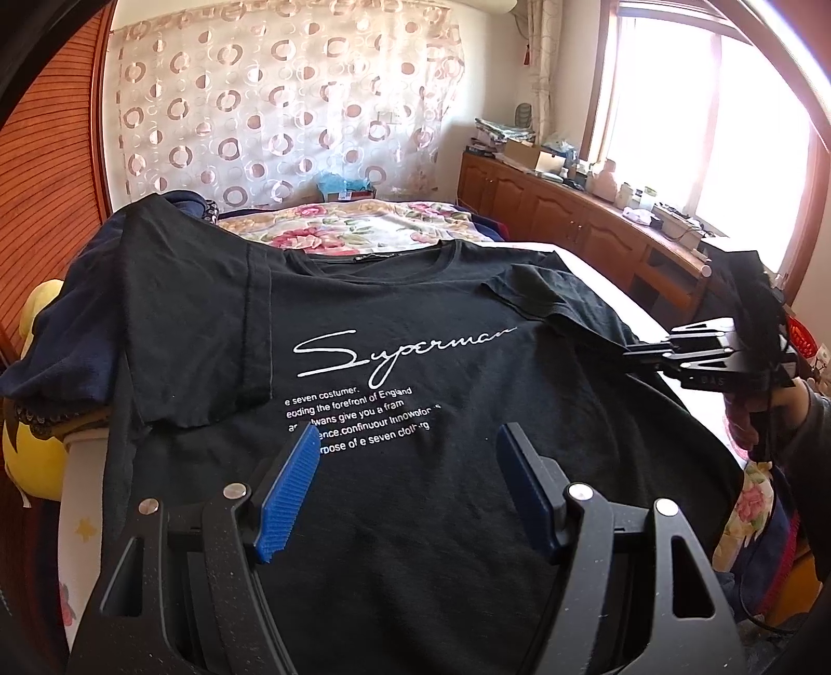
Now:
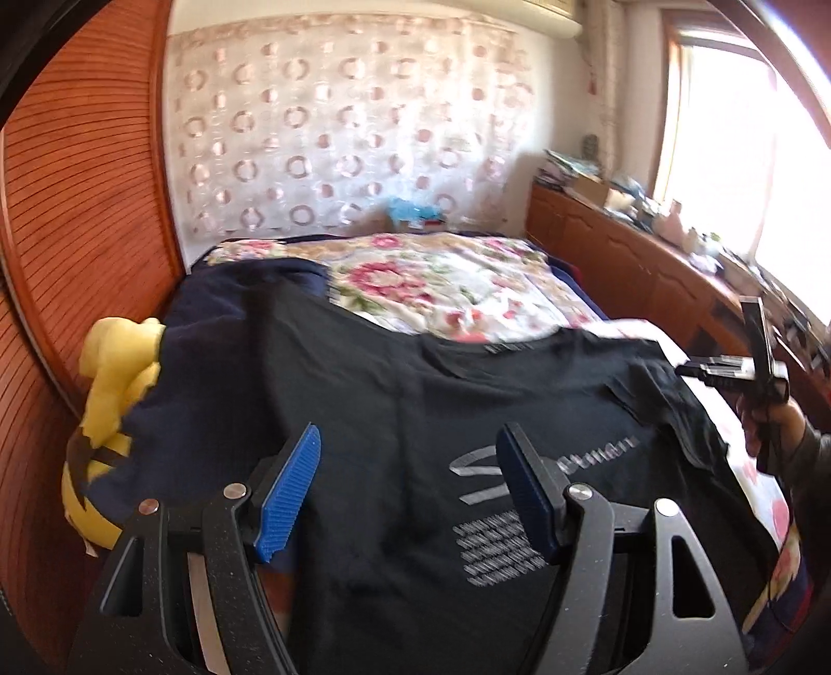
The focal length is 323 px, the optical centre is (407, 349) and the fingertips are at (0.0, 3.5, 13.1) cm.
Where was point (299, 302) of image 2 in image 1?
[165, 209]
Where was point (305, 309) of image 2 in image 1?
[171, 215]
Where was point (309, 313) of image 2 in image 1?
[175, 219]
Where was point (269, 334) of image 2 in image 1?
[133, 232]
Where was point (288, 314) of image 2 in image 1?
[153, 216]
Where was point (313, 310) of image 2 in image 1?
[180, 218]
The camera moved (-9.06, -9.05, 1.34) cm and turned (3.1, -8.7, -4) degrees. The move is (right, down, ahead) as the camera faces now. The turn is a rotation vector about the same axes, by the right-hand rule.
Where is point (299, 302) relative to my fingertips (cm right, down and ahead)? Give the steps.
Same point in image 1: (165, 209)
Lens distortion: too large to triangulate
Depth ~ 22.4 cm
Right of the camera ~ -7.9 cm
Down from the camera ~ -3.4 cm
From the fingertips = (right, down, depth) - fingertips = (-7.9, -3.4, 22.4) - (0.0, 3.5, 13.1) = (-7.9, -6.9, 9.3) cm
Between the fingers? no
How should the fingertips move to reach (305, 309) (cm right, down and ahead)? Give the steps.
Same point in image 1: (171, 215)
Lens distortion: too large to triangulate
Depth ~ 22.7 cm
Right of the camera ~ -7.5 cm
Down from the camera ~ -2.9 cm
From the fingertips = (right, down, depth) - fingertips = (-7.5, -2.9, 22.7) - (0.0, 3.5, 13.1) = (-7.5, -6.4, 9.6) cm
Between the fingers? no
